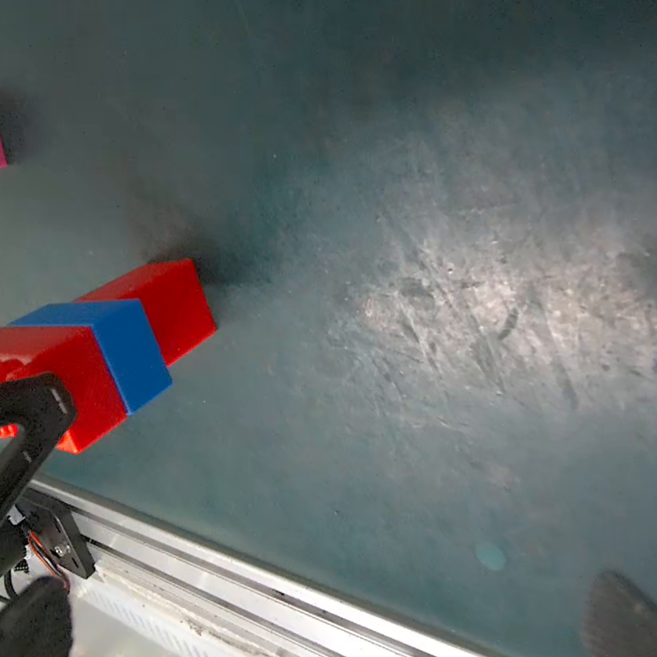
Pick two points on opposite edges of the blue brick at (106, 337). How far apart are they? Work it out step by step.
Real span ≈ 5.1 cm
Endpoints: (60, 303), (170, 384)
Span in pixels = √((170 − 60)² + (384 − 303)²) = 137 px
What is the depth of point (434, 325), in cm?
16.7
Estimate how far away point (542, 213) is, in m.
0.137
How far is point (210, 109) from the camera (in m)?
0.183
